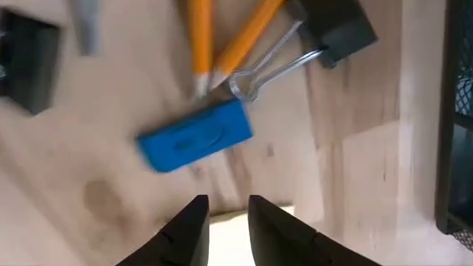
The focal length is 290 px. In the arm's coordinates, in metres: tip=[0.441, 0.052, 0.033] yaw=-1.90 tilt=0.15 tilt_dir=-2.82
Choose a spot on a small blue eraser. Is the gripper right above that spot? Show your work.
Small blue eraser: at (193, 133)
Where the gripper would land: (221, 162)
Offset right in the image ≈ -0.013 m
Offset up in the image ≈ 0.018 m
Image right, in the arm's axes = (cos(yaw), sin(yaw)) = (cos(-1.90), sin(-1.90)) = (-0.323, -0.946)
Image up, in the arm's axes = (-sin(yaw), cos(yaw)) = (0.946, -0.323)
Move = offset right * image right + offset up * image up = -0.013 * (-0.323, -0.946) + 0.018 * (0.946, -0.323) = (0.021, 0.006) m
New position = tip + move = (0.441, 0.052) + (0.021, 0.006) = (0.462, 0.058) m
Distance to move = sqrt(0.021^2 + 0.006^2) = 0.022 m
Lined up (within 0.02 m)? 0.022 >= 0.02, so no
